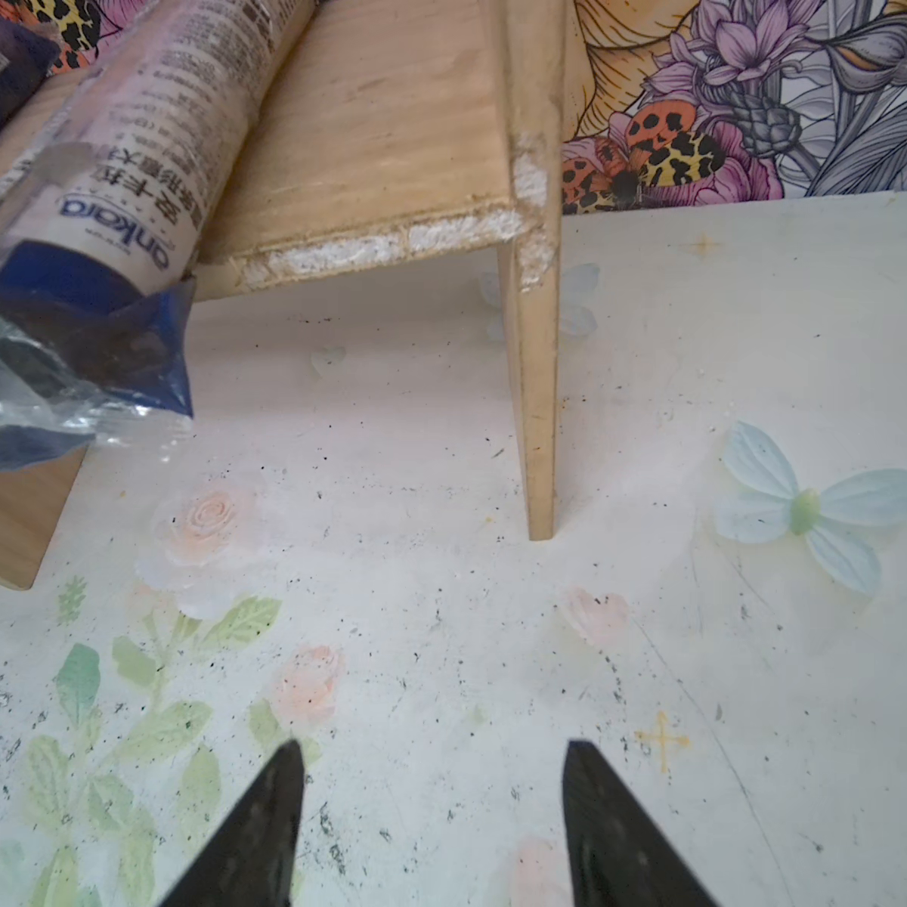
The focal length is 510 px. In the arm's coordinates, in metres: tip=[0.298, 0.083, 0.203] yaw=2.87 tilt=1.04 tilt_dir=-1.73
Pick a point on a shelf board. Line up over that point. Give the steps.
Shelf board: at (369, 181)
Going straight down, the gripper lands at: (505, 804)
Error right in the image ≈ -0.015 m
Error up in the image ≈ 0.160 m
Image right, in the arm's axes = (cos(yaw), sin(yaw)) = (cos(2.87), sin(2.87)) = (-0.963, 0.268)
Image up, in the arm's axes = (-sin(yaw), cos(yaw)) = (-0.268, -0.963)
Move = error right * image right + error up * image up = -0.015 * (-0.963, 0.268) + 0.160 * (-0.268, -0.963) = (-0.028, -0.158) m
New position = tip + move = (0.298, 0.083) + (-0.028, -0.158) = (0.270, -0.075) m
Distance to move = sqrt((-0.028)^2 + (-0.158)^2) = 0.160 m
Already lined up (within 0.02 m)? 0.160 >= 0.02, so no
